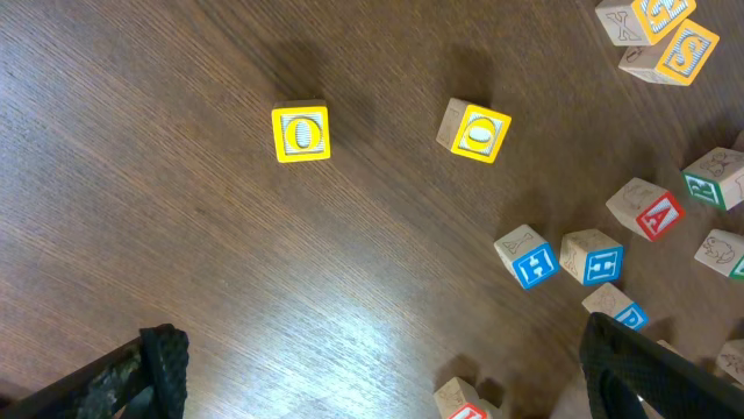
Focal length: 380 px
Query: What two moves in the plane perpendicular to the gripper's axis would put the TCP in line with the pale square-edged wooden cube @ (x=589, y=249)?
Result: Right: 16.2cm and down: 7.7cm
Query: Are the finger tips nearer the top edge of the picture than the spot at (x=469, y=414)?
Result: Yes
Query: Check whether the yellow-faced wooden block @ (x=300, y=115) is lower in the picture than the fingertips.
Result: No
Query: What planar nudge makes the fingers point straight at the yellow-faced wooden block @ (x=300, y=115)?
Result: Left: 3.9cm and up: 2.8cm
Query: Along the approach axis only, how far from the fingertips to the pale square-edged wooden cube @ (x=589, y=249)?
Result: 16.8cm
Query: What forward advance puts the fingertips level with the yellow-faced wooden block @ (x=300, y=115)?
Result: 13.8cm
